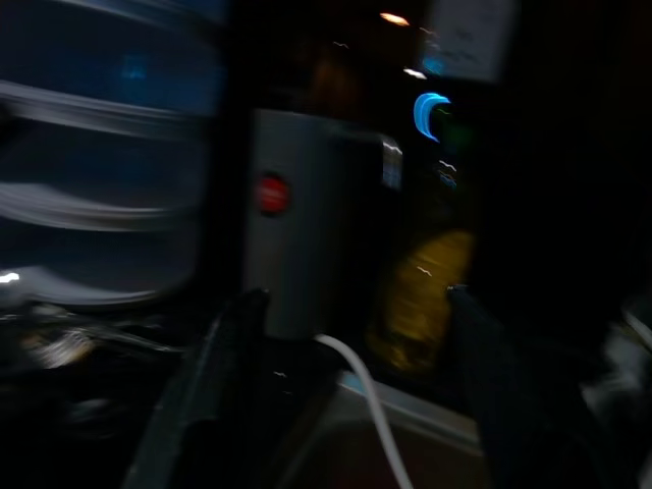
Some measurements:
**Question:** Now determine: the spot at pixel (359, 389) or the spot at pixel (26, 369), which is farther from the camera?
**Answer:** the spot at pixel (359, 389)

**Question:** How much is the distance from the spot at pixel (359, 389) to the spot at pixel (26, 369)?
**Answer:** 29.8 cm

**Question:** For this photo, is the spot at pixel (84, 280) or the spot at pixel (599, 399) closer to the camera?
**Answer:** the spot at pixel (599, 399)

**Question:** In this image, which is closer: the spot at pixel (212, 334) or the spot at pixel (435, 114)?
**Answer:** the spot at pixel (212, 334)

